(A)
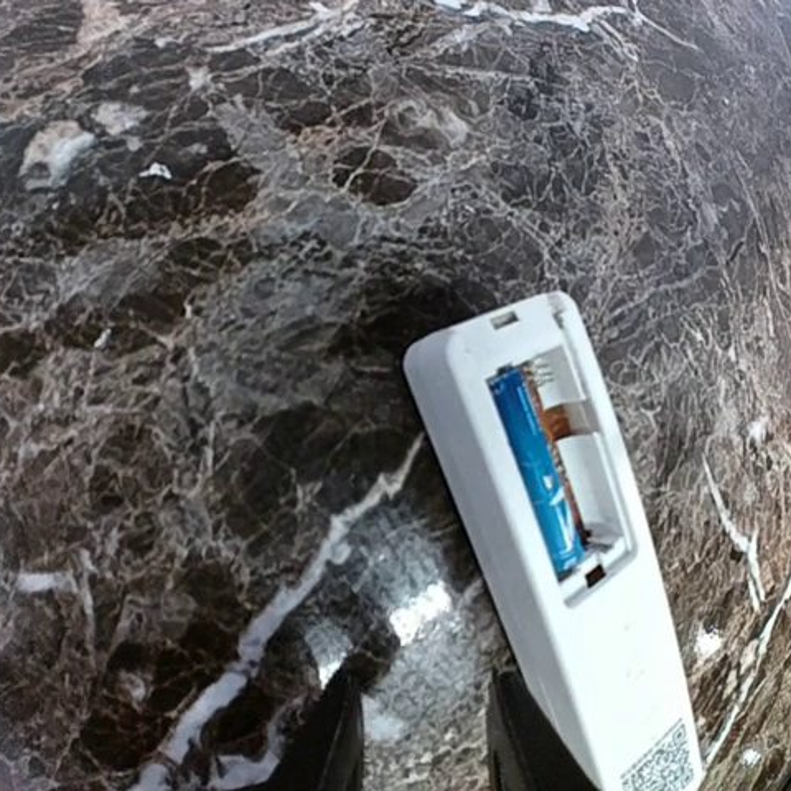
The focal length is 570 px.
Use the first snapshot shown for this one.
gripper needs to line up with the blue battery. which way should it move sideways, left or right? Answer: Right.
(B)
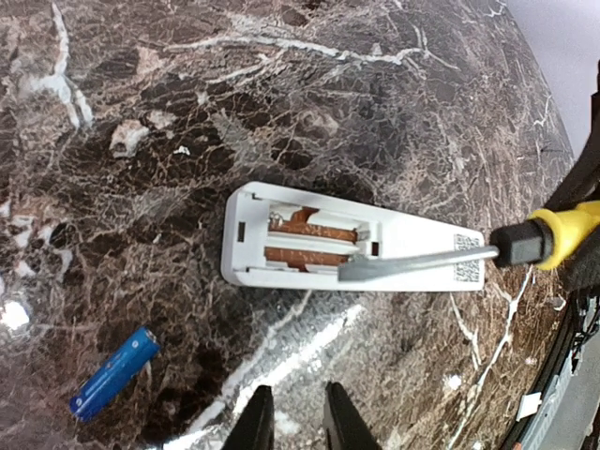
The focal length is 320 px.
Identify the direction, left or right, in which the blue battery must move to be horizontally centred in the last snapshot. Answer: Right.
